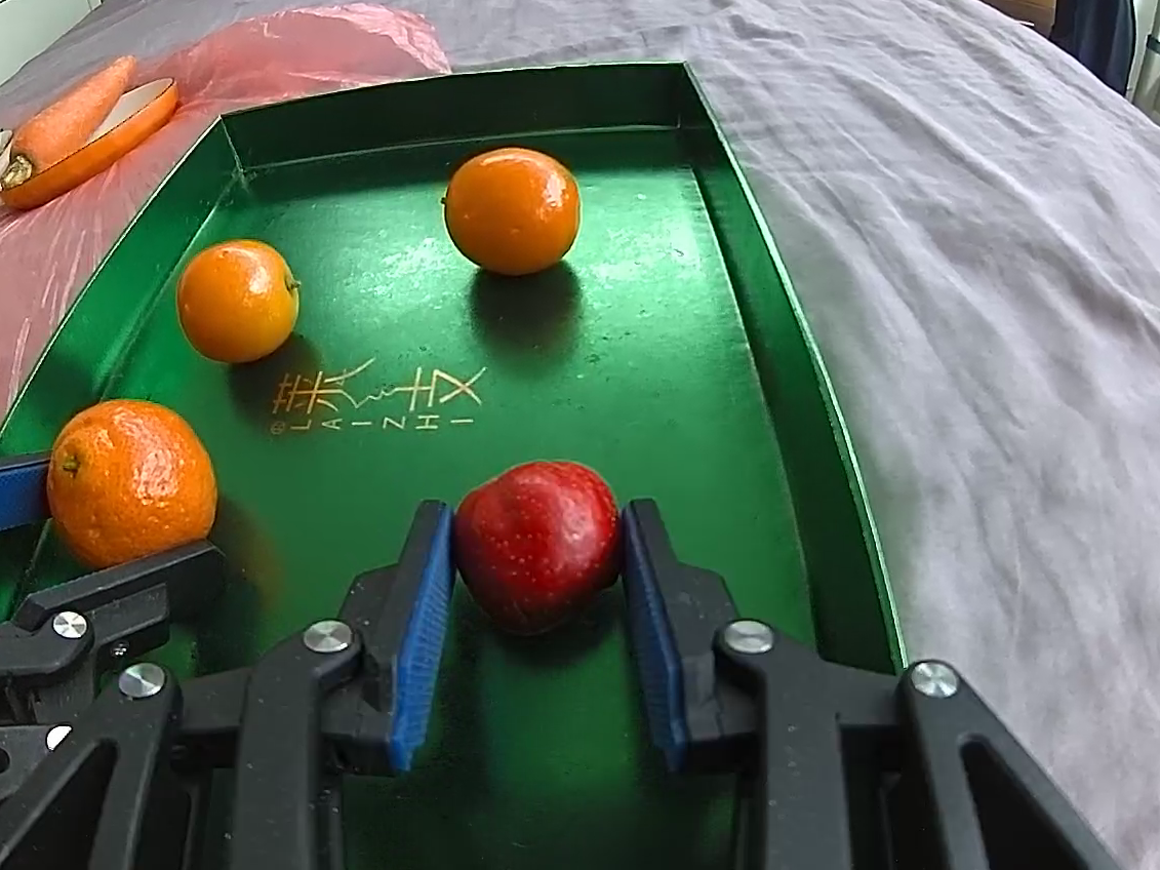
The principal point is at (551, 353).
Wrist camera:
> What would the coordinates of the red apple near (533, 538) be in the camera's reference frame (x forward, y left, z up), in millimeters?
(107, 0, -32)
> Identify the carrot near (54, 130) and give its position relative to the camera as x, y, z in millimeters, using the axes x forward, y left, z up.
(354, 362, 169)
